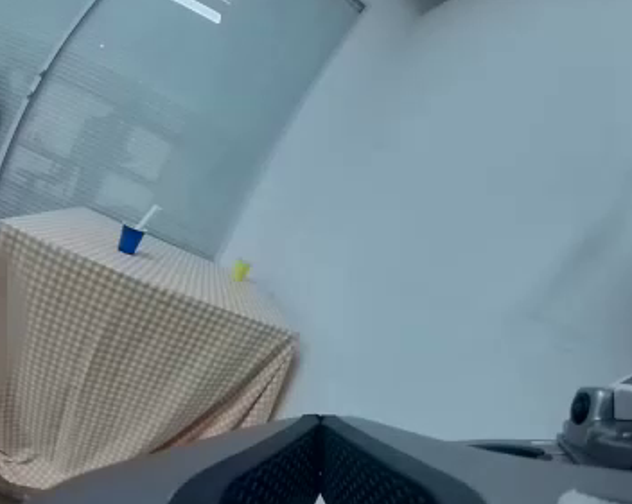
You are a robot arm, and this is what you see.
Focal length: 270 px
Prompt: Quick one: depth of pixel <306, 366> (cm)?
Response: 75.3 centimeters.

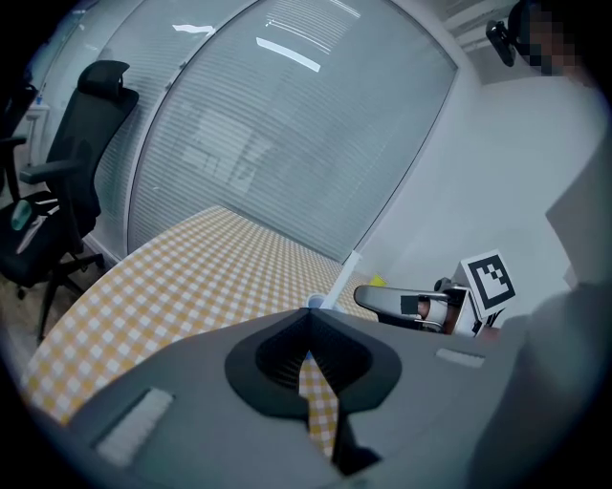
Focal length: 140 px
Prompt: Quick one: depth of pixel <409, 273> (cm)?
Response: 62.7 centimeters.

